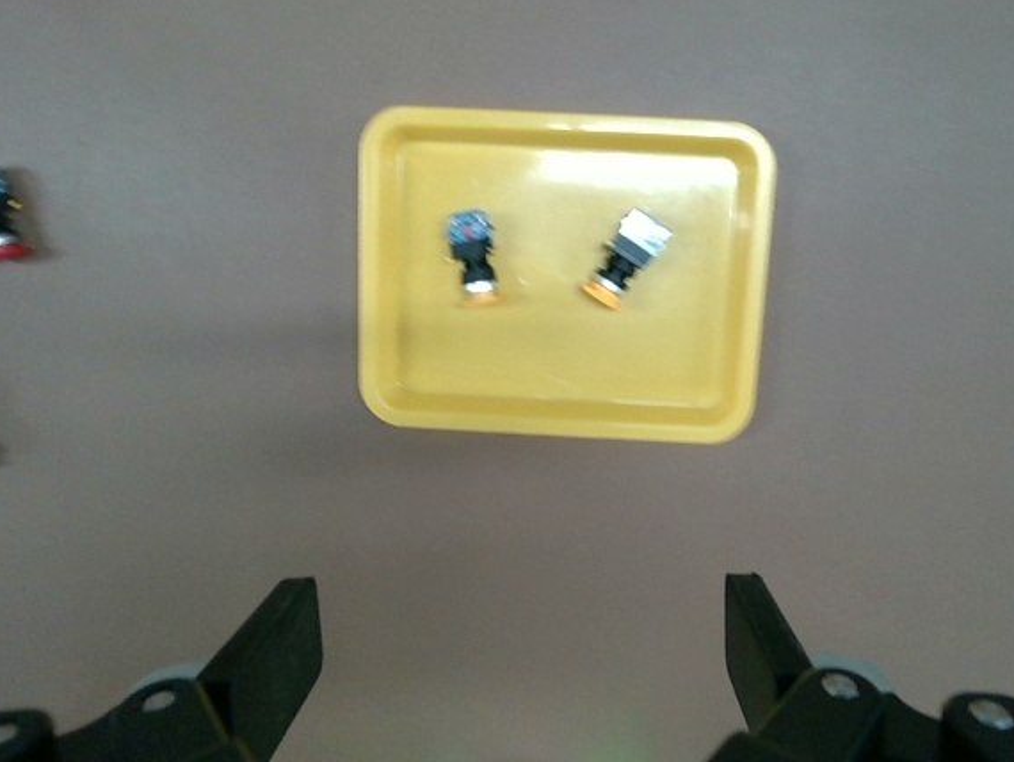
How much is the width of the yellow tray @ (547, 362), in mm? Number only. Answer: 333
